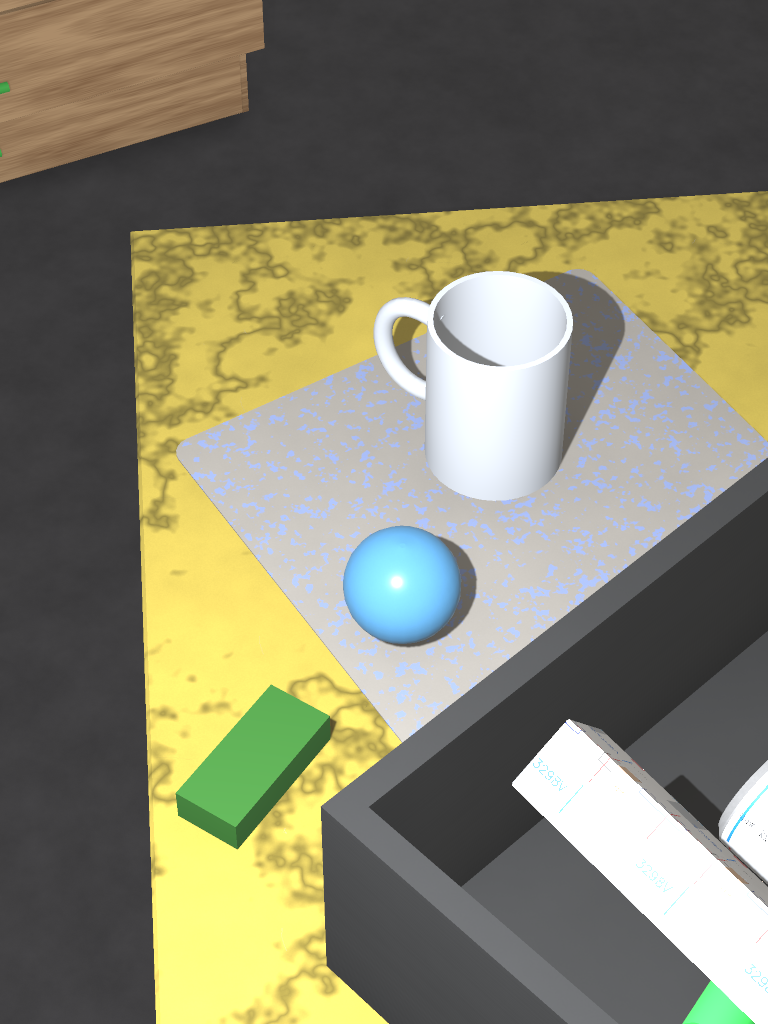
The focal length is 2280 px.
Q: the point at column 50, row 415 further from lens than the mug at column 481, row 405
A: Yes
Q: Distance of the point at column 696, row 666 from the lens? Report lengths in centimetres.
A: About 106.6 cm
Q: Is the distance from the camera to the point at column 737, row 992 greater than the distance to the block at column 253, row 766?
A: No
